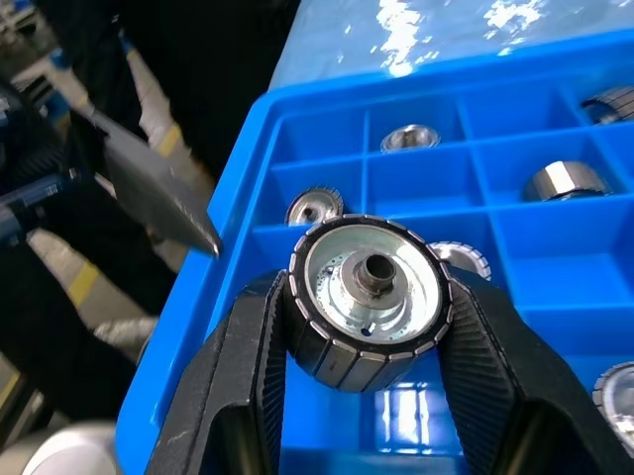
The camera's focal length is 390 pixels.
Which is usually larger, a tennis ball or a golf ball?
A tennis ball is usually larger than a golf ball.

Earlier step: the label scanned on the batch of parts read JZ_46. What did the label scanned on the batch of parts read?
The label on the batch read JZ_46.

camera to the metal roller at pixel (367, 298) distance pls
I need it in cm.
Approx. 8.1 cm.

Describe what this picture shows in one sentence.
A black two-fingered gripper holds a round metal part above a blue compartment tray with other metal parts in it.

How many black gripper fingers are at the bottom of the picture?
Two fingers

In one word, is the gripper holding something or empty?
Holding

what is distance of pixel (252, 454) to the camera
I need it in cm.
Approx. 6.2 cm.

